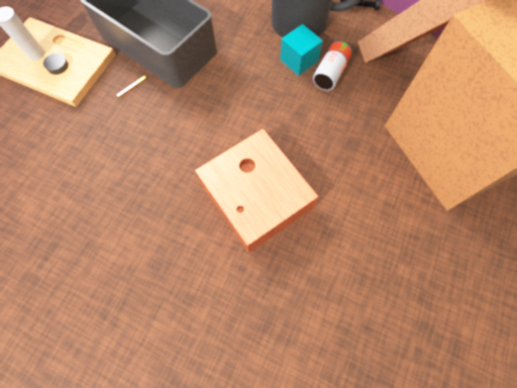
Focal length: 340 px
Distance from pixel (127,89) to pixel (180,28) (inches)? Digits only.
4.1
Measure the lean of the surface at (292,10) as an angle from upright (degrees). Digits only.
0
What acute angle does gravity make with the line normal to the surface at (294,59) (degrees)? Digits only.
90
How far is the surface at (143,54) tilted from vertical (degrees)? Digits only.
0
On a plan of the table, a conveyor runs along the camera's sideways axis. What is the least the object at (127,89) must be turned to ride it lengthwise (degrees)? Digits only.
43
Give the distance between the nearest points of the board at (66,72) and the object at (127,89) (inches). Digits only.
1.4
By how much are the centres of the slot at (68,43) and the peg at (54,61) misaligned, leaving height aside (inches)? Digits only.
1.4
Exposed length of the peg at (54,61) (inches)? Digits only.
0.3
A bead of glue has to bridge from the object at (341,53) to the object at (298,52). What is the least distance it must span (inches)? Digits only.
0.3
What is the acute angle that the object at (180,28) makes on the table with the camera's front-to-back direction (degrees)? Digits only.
51
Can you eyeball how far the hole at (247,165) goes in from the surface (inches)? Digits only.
0.5
